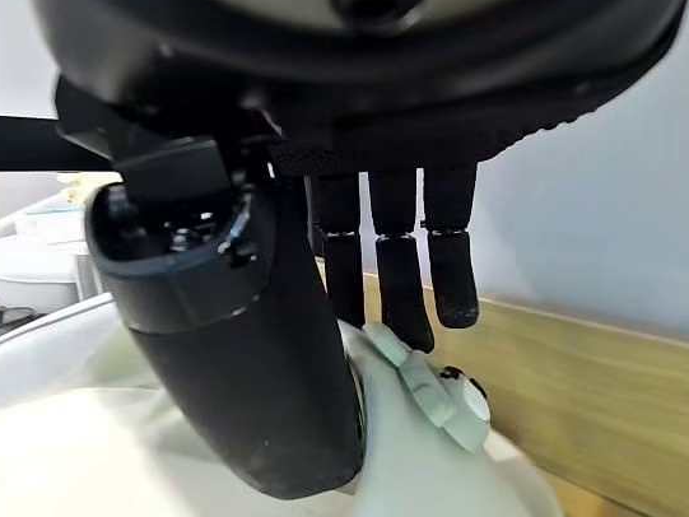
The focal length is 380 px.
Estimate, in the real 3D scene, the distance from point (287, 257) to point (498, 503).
They're about 8.8 cm apart.
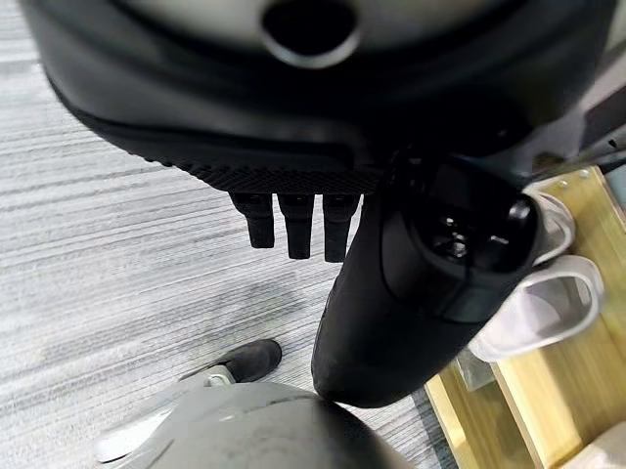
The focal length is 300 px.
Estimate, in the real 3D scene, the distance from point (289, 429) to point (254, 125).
They're about 7.6 cm apart.
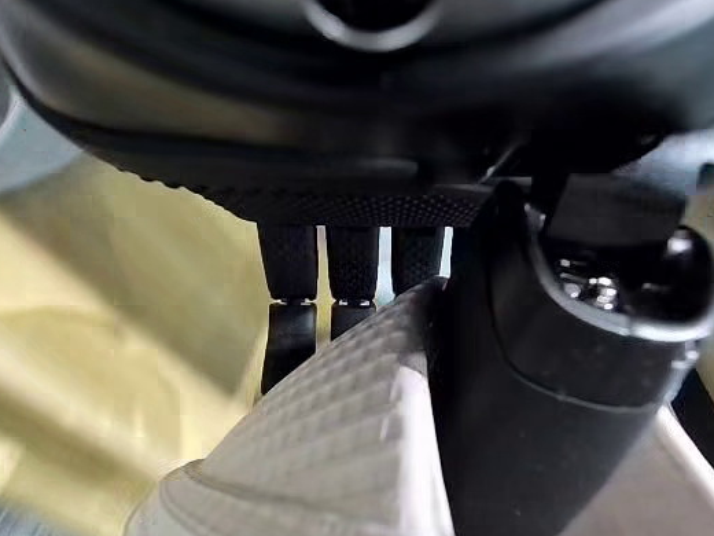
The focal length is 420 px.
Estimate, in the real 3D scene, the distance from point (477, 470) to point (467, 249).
They're about 3.7 cm apart.
